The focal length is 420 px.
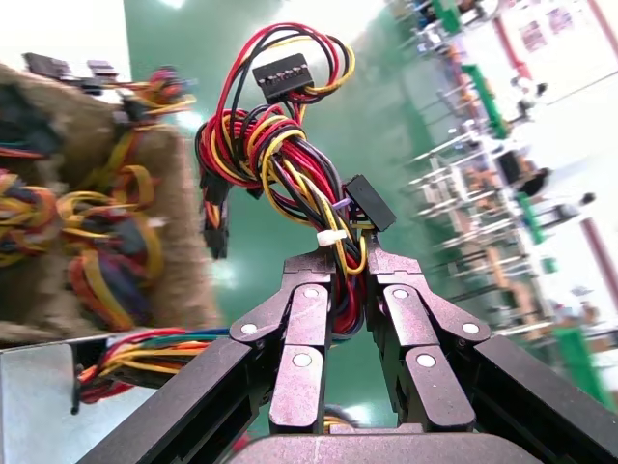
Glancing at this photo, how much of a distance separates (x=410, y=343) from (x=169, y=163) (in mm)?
311

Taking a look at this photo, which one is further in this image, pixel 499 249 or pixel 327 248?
pixel 499 249

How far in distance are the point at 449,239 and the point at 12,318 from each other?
412.2cm

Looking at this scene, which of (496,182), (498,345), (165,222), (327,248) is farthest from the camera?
(496,182)

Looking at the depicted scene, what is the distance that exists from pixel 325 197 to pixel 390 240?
10.478 feet

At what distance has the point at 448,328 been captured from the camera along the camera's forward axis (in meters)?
0.098

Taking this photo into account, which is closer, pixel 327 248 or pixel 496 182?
pixel 327 248

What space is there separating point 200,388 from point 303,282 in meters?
0.047

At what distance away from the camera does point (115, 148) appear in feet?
1.124

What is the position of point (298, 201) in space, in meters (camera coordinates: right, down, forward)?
(-0.003, -0.010, 0.141)

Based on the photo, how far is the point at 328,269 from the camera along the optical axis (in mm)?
130

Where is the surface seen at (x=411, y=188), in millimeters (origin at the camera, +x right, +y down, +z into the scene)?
(968, -412, 3948)

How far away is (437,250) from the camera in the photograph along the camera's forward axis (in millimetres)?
3946

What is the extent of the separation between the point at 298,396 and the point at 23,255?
266 mm

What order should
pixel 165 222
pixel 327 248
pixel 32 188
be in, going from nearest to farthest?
pixel 327 248 < pixel 32 188 < pixel 165 222

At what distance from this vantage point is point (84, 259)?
0.881 ft

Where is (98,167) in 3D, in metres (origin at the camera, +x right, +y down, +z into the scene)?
(-0.173, -0.052, 0.348)

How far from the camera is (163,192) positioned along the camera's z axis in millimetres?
350

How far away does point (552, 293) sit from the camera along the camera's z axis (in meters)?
3.570

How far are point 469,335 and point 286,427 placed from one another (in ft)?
0.153

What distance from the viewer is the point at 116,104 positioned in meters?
0.321

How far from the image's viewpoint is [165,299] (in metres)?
0.330

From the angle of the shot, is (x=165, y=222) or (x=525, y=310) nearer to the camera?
(x=165, y=222)
